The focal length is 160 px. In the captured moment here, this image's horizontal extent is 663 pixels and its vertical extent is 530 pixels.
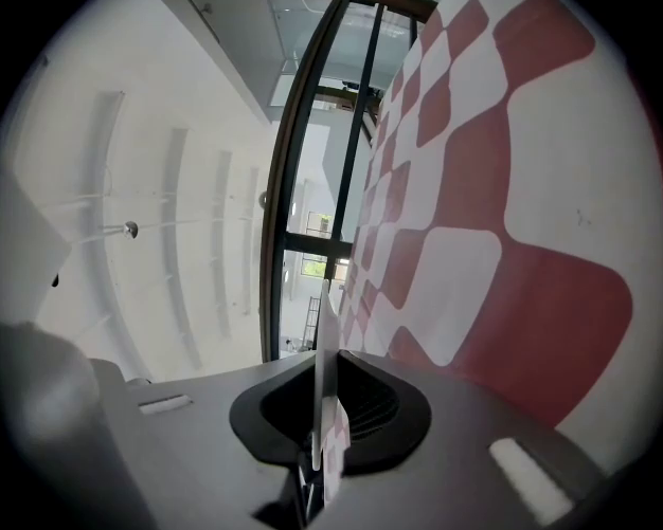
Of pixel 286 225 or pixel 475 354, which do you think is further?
pixel 286 225

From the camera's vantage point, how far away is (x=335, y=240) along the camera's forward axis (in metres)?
0.52

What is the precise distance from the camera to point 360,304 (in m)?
0.28

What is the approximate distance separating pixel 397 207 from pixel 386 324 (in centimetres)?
14.6

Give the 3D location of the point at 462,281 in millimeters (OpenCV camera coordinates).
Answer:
(80, 10, 82)

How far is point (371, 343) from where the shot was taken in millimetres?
203

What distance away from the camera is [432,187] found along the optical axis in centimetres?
12.2

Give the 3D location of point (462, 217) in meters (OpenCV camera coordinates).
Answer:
(0.087, -0.033, 0.087)

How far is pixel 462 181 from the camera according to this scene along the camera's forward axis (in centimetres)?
8.6

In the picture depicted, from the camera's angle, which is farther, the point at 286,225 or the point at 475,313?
the point at 286,225

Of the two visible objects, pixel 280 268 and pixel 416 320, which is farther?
pixel 280 268

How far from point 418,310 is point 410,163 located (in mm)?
169

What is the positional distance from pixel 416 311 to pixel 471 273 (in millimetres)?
60

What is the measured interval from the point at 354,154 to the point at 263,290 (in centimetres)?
54.3

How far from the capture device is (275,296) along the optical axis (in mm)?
551

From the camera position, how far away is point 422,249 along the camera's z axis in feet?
0.43

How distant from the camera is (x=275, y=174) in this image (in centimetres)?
43.9
